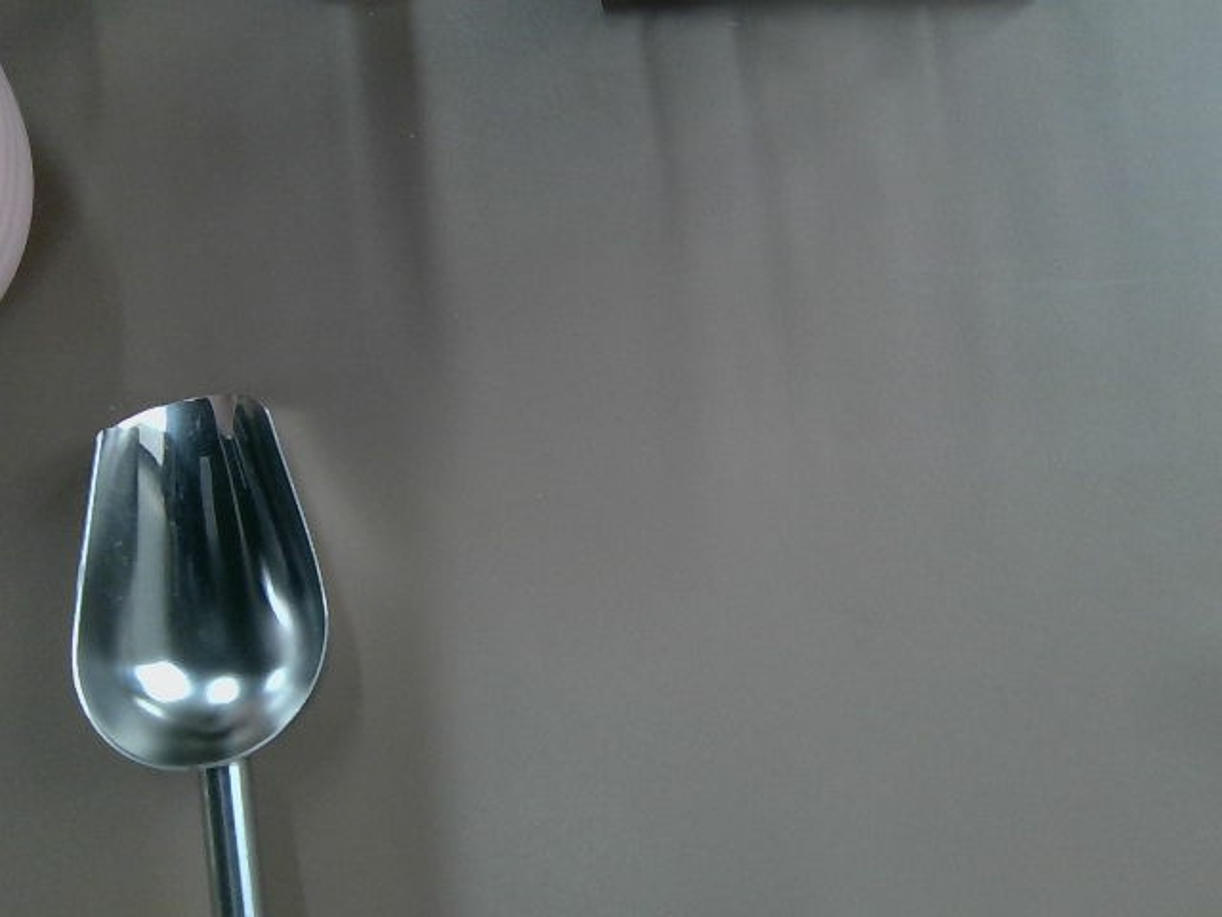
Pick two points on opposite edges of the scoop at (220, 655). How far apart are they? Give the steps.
Actual size: about 9.6 cm
Opposite edges: (72, 642), (321, 664)
Apparent size = sqrt((321 - 72)^2 + (664 - 642)^2) = 250 px
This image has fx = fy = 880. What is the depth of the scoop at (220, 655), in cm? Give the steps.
Depth = focal length * actual size / apparent size = 880 * 9.6 / 250 = 33.8 cm
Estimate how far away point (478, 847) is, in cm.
37.9
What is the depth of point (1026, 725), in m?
0.387
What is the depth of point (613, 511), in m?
0.384
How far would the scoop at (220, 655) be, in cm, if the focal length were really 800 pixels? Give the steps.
Depth = focal length * actual size / apparent size = 800 * 9.6 / 250 = 30.7 cm
